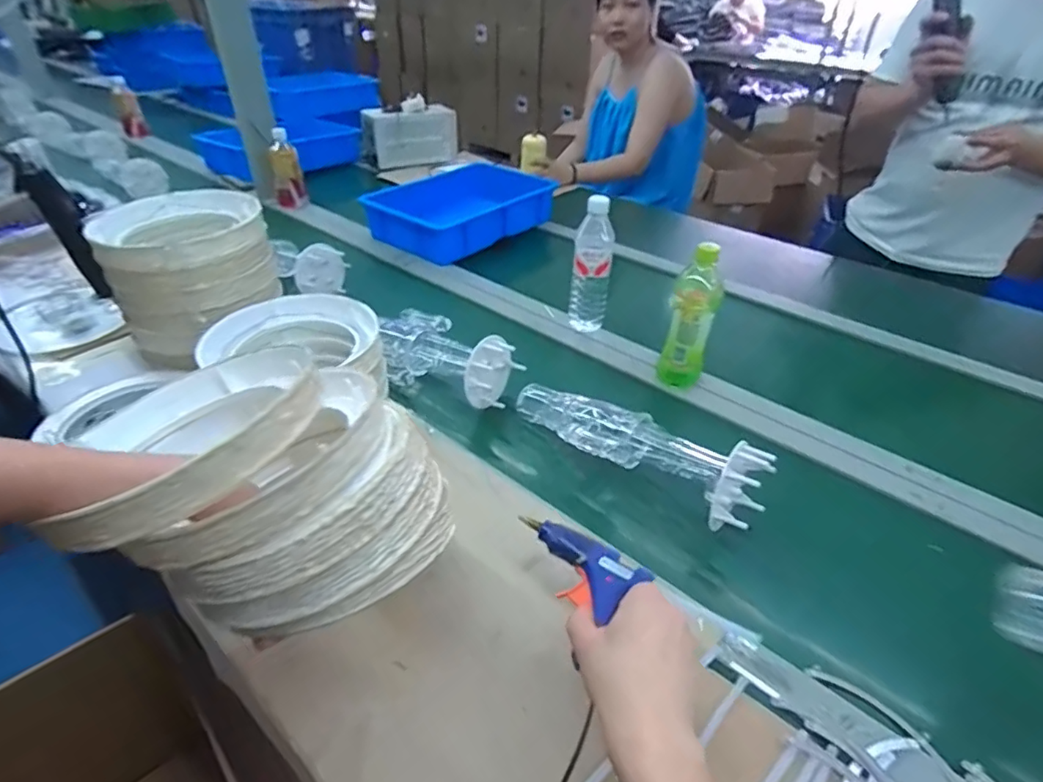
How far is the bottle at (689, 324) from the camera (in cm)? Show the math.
Endpoints: (712, 242), (671, 387)
True size ≈ 22.0 cm
Size in the image = √((712 − 671)² + (387 − 242)²) = 151 px
Focal length ≈ 550 px
Distance from the camera = focal length × true size ÷ size in the image = 550 × 22.0 ÷ 151 = 80.1 cm
